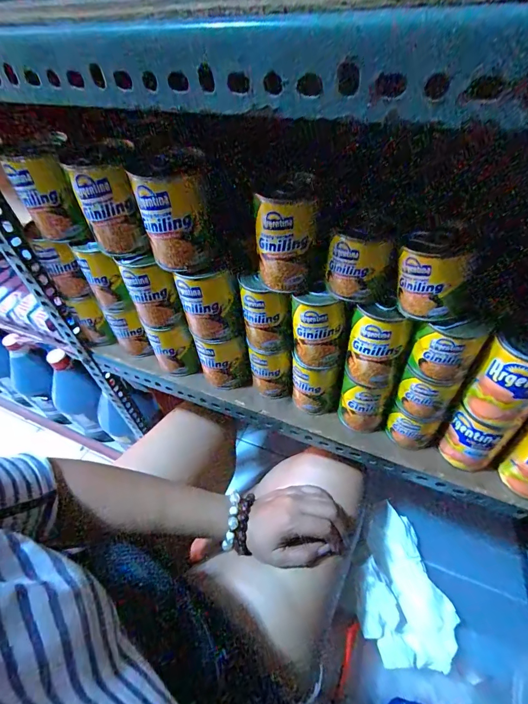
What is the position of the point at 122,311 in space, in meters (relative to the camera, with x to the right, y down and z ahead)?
(-0.178, -0.051, 0.445)

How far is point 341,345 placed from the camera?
33.9 centimetres

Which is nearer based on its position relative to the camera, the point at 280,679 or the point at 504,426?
the point at 504,426

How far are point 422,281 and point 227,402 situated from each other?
0.923 feet

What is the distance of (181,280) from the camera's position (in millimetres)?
341

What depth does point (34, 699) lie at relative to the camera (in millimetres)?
172

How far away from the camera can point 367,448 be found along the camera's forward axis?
397 millimetres

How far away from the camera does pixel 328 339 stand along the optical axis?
33.3 centimetres

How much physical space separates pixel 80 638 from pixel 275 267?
0.284m

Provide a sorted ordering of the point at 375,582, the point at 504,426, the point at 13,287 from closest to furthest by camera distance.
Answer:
the point at 504,426 < the point at 375,582 < the point at 13,287

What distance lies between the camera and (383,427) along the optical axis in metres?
0.397

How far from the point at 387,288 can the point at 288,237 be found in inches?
3.53

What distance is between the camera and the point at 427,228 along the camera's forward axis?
0.264 metres

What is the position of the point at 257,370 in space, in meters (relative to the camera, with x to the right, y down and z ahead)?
(-0.008, 0.021, 0.409)

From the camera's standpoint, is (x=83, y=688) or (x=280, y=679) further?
(x=280, y=679)

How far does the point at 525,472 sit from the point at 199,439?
427mm

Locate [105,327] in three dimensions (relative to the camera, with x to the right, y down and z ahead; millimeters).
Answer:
(-227, -35, 507)

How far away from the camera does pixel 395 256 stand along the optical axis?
0.269 meters

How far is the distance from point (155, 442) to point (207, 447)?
0.084 metres

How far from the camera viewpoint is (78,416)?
854 millimetres

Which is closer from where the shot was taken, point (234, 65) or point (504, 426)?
point (234, 65)

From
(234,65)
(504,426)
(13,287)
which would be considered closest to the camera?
(234,65)
